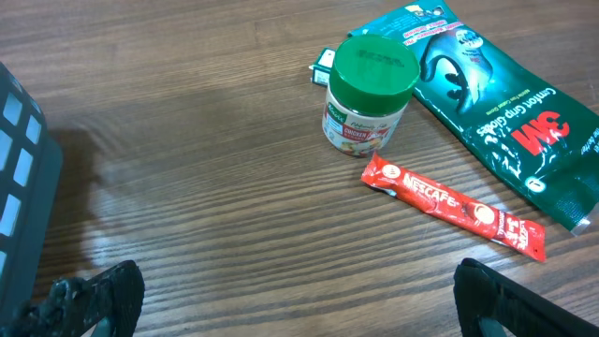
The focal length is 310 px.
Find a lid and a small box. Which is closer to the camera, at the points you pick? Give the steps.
Lid: at (375, 71), depth ≈ 22.3 cm
Small box: at (321, 66), depth ≈ 30.7 cm
Depths: 22.3 < 30.7
Closer: lid
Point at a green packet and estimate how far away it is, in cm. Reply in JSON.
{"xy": [522, 125], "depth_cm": 29.0}
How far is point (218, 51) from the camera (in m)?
0.348
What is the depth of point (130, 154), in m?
0.278
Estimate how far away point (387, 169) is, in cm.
26.1
